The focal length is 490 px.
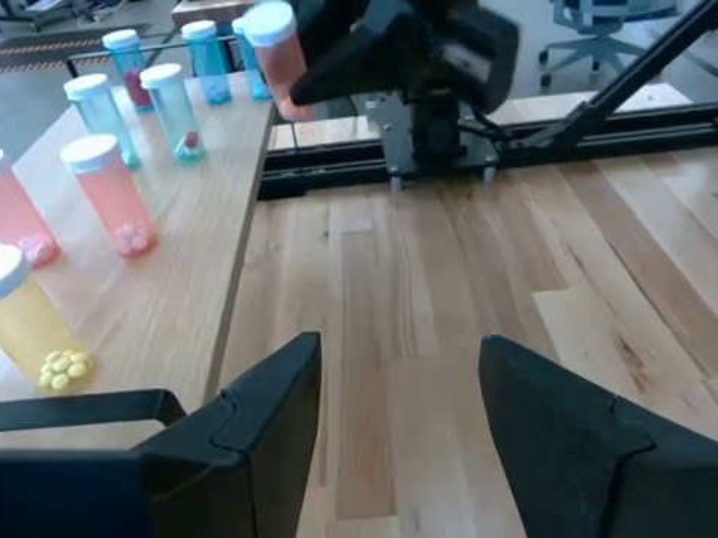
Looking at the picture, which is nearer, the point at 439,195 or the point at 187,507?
the point at 187,507

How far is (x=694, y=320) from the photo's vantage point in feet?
1.221

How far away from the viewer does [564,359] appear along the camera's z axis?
0.359 meters

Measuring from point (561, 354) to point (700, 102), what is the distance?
444 mm

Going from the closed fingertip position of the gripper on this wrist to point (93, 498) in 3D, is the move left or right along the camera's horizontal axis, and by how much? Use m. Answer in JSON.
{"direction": "left", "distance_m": 0.031}

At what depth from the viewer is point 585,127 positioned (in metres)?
0.534

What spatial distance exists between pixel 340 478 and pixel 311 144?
17.53 inches

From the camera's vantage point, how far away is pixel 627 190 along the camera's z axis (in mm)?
508

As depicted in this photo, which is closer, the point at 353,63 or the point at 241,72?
the point at 353,63

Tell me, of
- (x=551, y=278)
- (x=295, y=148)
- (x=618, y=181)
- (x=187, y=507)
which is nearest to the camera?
(x=187, y=507)

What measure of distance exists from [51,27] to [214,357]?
5.393 metres

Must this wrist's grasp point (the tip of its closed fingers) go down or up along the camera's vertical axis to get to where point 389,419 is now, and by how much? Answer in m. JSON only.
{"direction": "down", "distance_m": 0.085}

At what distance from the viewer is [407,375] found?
36.3 centimetres

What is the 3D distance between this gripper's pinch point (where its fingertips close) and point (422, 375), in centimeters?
26.1

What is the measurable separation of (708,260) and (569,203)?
135mm

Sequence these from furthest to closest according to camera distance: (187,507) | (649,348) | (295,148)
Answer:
1. (295,148)
2. (649,348)
3. (187,507)

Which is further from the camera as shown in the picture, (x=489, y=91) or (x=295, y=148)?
(x=295, y=148)

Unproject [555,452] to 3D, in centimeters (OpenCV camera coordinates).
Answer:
(3.0, 2.8, 7.3)

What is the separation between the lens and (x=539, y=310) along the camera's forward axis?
397 mm

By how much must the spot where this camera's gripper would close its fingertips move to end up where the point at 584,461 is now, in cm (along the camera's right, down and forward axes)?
(2.0, 0.7, -4.3)

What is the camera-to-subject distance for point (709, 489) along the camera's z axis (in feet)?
0.150

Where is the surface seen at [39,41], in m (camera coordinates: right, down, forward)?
(-2.693, -1.925, 4.098)

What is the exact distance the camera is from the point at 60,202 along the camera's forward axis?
0.318 m

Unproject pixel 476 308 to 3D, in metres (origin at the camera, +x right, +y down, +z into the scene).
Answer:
(0.099, 0.033, 0.406)

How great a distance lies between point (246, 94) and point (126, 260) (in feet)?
0.717

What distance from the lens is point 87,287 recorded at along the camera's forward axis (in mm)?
250

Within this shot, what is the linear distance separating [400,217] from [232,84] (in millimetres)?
208
